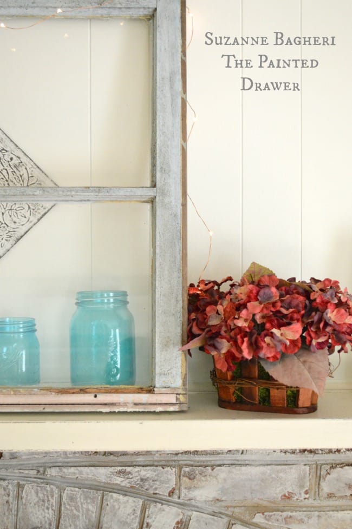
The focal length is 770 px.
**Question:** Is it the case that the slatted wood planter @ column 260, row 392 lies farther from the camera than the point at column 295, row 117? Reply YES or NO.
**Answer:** NO

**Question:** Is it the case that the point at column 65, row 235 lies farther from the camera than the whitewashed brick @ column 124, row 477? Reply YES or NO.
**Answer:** NO

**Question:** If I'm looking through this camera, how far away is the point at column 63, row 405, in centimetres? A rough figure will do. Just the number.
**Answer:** 101

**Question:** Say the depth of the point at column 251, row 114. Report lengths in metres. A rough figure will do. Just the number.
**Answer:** 1.19

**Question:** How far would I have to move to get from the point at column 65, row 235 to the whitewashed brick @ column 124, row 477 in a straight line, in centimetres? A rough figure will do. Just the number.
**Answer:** 41

